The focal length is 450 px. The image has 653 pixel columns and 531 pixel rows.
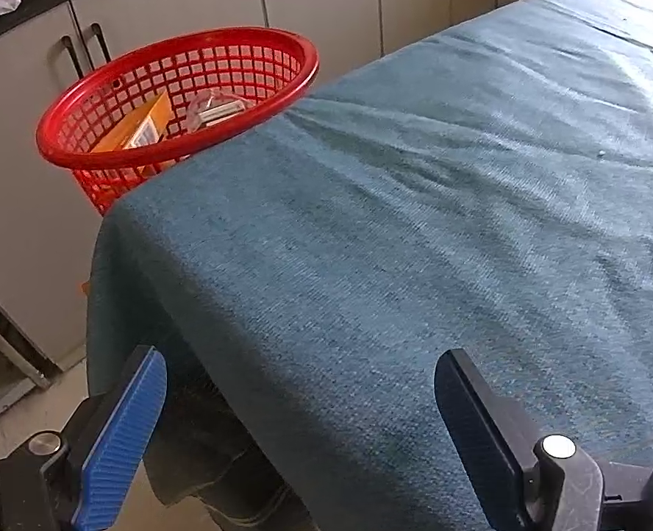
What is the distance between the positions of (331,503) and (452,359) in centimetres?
6.3

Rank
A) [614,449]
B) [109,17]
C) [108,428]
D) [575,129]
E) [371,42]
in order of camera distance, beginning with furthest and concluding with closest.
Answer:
[371,42], [109,17], [575,129], [614,449], [108,428]

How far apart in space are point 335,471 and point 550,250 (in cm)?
11.6

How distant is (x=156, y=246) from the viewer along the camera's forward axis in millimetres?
181

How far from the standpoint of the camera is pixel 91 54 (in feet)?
2.078

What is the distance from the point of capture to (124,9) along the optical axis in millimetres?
631

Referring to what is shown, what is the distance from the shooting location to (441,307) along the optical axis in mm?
152

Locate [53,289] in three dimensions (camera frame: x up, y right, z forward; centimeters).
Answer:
(-5.9, -56.6, 81.8)

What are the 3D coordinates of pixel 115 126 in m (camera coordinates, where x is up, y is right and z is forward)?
(0.120, -0.183, 0.349)

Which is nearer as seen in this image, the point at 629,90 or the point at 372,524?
the point at 372,524

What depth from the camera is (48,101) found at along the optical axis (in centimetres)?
62.2

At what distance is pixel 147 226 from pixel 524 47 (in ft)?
0.967

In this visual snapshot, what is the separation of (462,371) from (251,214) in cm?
11.9

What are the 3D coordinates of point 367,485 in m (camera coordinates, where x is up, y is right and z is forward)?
(-0.063, 0.012, 0.117)

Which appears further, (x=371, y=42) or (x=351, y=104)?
(x=371, y=42)

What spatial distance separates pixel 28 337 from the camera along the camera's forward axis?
32.31 inches

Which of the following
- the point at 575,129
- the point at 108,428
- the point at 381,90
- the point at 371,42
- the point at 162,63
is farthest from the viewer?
the point at 371,42

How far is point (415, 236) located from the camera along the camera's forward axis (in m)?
0.175

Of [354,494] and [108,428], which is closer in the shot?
[108,428]

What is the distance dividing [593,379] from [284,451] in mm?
104

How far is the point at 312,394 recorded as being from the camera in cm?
13.4

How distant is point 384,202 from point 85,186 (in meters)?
0.195

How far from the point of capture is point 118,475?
0.078 metres
